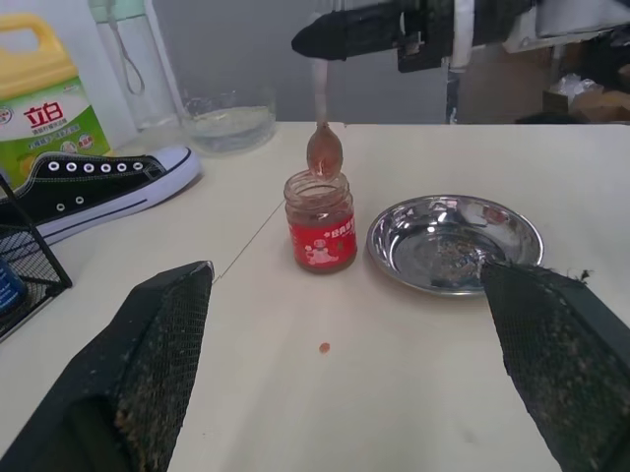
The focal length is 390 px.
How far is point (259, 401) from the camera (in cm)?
25.4
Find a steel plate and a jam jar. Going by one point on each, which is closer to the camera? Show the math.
Steel plate: at (454, 240), depth ≈ 35.5 cm
Jam jar: at (319, 234), depth ≈ 31.8 cm
Comparison: 31.8 < 35.5
Closer to the camera: jam jar
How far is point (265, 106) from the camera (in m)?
0.63
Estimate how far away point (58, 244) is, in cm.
44.4
